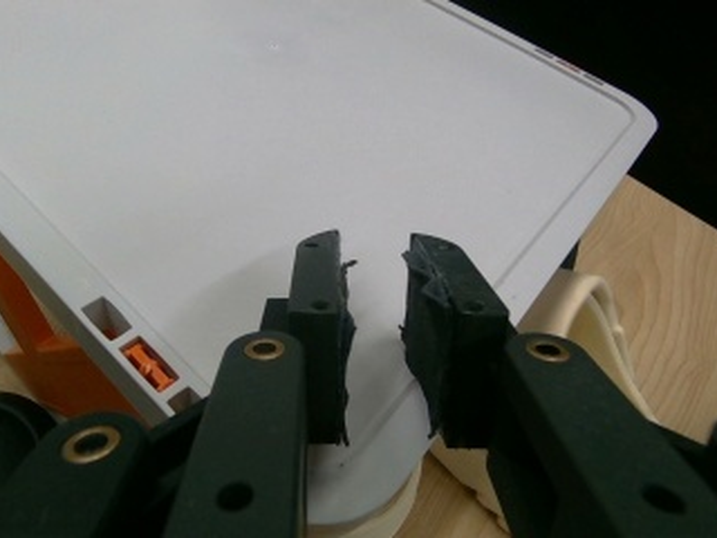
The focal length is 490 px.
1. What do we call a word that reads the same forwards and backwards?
A word that reads the same in both directions is called a palindrome.
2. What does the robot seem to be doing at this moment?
Reaching toward a flat white panel
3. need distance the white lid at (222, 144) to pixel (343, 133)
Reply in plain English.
From the white lid at (222, 144) to pixel (343, 133) it is 44 mm.
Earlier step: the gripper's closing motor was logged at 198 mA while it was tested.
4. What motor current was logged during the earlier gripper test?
198 mA
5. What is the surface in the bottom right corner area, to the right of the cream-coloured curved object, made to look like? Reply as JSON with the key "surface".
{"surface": "light wood"}
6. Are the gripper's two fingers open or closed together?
The gripper's fingers are open, with a gap between them.
